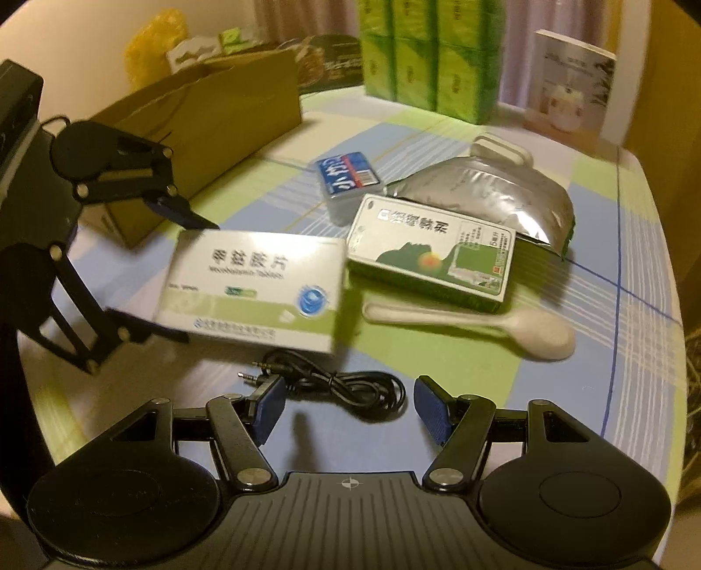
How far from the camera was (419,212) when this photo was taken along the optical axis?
0.20 m

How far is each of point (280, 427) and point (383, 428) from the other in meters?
0.05

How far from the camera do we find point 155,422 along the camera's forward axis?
0.245ft

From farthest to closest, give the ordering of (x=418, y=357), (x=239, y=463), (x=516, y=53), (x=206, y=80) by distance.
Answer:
(x=516, y=53)
(x=206, y=80)
(x=418, y=357)
(x=239, y=463)

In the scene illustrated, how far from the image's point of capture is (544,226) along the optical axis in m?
0.19

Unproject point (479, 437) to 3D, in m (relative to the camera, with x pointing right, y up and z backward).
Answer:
(0.032, -0.033, -0.070)

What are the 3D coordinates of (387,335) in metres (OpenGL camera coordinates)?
(0.024, -0.020, -0.199)

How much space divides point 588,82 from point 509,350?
0.42 metres

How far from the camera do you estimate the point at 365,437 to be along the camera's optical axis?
0.522 feet

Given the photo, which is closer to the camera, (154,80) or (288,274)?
(288,274)

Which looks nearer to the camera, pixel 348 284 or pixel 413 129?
pixel 348 284

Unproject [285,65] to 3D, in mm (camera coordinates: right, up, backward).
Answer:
(-82, 308, -341)

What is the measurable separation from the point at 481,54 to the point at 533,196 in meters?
0.29

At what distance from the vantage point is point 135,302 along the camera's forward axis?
22.7cm

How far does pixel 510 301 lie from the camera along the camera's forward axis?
0.685 feet

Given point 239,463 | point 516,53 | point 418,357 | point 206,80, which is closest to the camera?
point 239,463

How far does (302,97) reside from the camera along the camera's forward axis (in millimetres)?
521

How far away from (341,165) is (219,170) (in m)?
0.16

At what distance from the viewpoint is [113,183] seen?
0.465ft

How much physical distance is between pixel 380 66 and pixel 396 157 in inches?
9.75

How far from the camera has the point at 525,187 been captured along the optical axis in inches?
8.15

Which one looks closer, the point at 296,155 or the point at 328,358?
the point at 328,358

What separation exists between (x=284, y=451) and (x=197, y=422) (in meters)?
0.09
